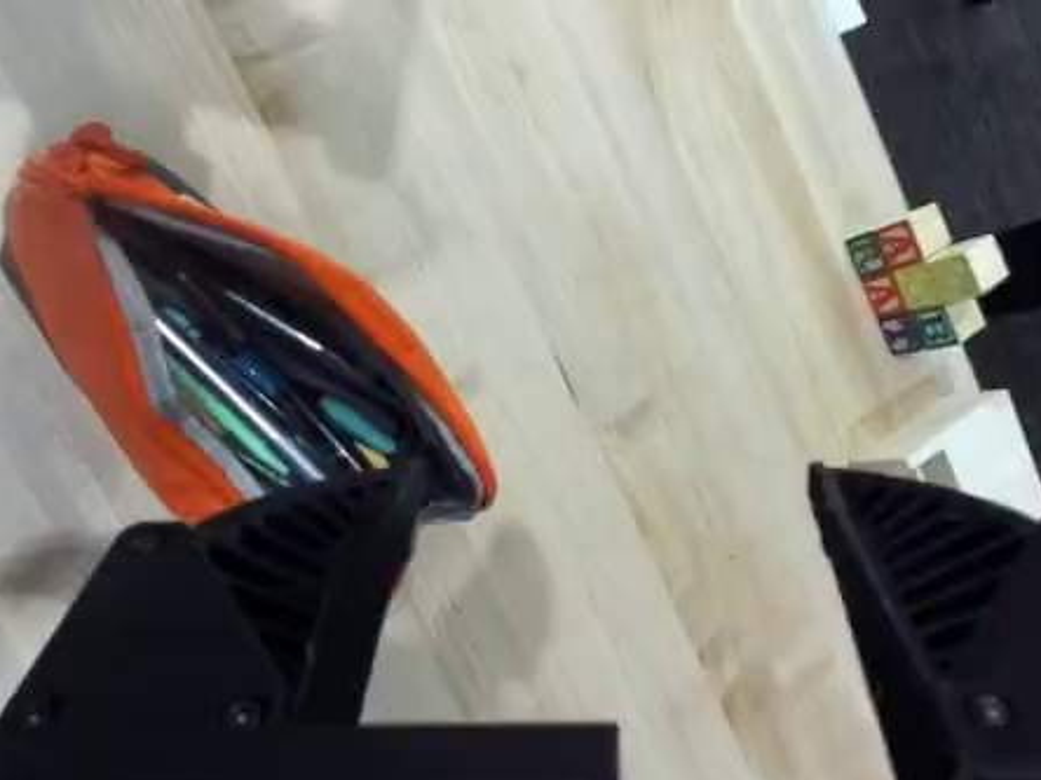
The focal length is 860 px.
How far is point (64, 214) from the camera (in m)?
0.307
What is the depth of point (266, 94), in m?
0.423
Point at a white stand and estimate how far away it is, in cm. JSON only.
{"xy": [981, 455], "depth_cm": 57.1}
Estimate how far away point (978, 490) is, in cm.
56.7
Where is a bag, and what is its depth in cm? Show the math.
Position in the image: (397, 375)
Edge pixels: (113, 434), (347, 269)
Span in pixels = √((347 - 113)² + (434 - 269)²) = 286 px
Real span ≈ 11.6 cm
Distance = focal length × real span / span in pixels = 860 × 11.6 / 286 = 34.9 cm
